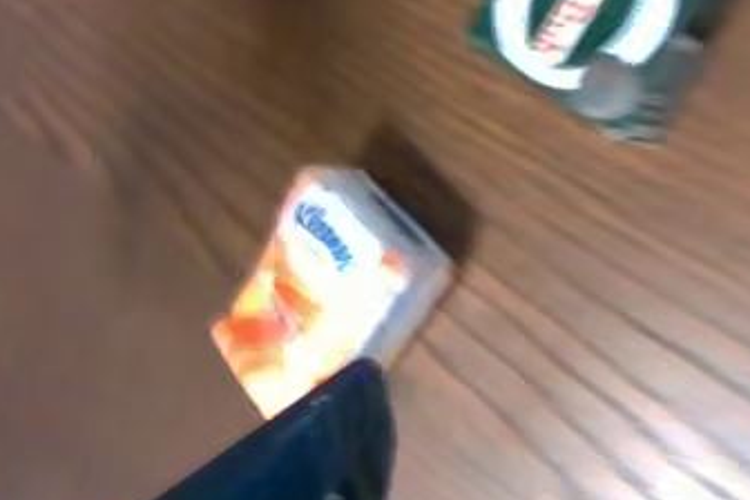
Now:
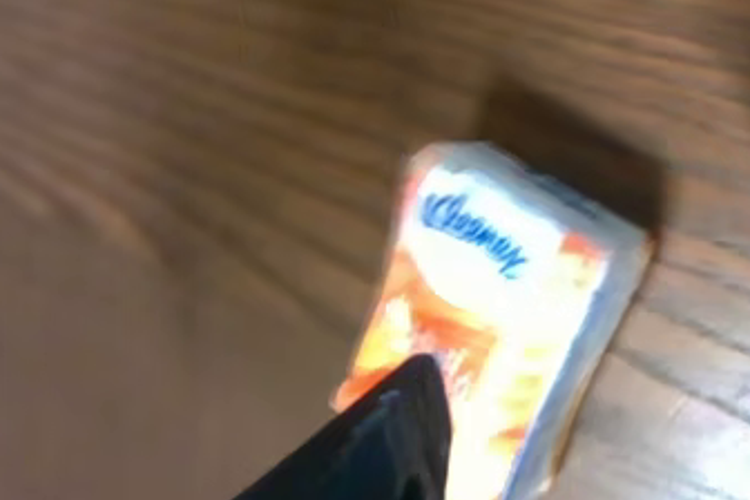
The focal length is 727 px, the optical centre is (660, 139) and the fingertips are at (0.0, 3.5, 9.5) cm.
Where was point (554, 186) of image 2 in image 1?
[398, 212]
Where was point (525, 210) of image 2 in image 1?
[364, 228]
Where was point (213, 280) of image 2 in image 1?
[150, 215]
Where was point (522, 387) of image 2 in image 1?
[333, 349]
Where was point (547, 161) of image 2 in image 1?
[403, 190]
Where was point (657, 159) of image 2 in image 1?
[473, 209]
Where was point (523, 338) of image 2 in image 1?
[342, 316]
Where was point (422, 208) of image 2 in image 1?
[297, 210]
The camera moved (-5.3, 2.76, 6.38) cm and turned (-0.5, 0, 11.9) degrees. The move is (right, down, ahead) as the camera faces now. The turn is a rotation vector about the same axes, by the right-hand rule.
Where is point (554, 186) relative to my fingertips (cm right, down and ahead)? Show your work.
In image 1: (398, 212)
Lens distortion: small
Without the rotation = (398, 212) rotated by (0.5, 0, -11.9) degrees = (418, 258)
Shift in x = 418 − 554 = -136 px
Pixels from centre = 418 − 660 = -242 px
Depth = (focal length × move right − pixels from centre × move ahead) ÷ shift = (727 × (-5.3) − (-242) × 6.38) ÷ (-136) = (-3853.1 − (-1543.96)) ÷ (-136) = -2309.14 ÷ (-136) = 17.0 cm
Right of the camera = (x − centre x) × depth ÷ focal length = (554 − 660) × 17.0 ÷ 727 = -2.5 cm
Down from the camera = (y − centre y) × depth ÷ focal length = (186 − 139) × 17.0 ÷ 727 = 1.1 cm
From the fingertips = (right, down, depth) − fingertips = (-2.5, 1.1, 17.0) − (0.0, 3.5, 9.5) = (-2.5, -2.4, 7.5) cm
Between the fingers? no
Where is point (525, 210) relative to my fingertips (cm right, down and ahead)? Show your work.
In image 1: (364, 228)
Lens distortion: small
Without the rotation = (364, 228) rotated by (0.5, 0, -11.9) degrees = (388, 281)
Shift in x = 388 − 525 = -137 px
Pixels from centre = 388 − 660 = -272 px
Depth = (focal length × move right − pixels from centre × move ahead) ÷ shift = (727 × (-5.3) − (-272) × 6.38) ÷ (-137) = (-3853.1 − (-1735.36)) ÷ (-137) = -2117.74 ÷ (-137) = 15.5 cm
Right of the camera = (x − centre x) × depth ÷ focal length = (525 − 660) × 15.5 ÷ 727 = -2.9 cm
Down from the camera = (y − centre y) × depth ÷ focal length = (210 − 139) × 15.5 ÷ 727 = 1.5 cm
From the fingertips = (right, down, depth) − fingertips = (-2.9, 1.5, 15.5) − (0.0, 3.5, 9.5) = (-2.9, -2.0, 6.0) cm
Between the fingers? no
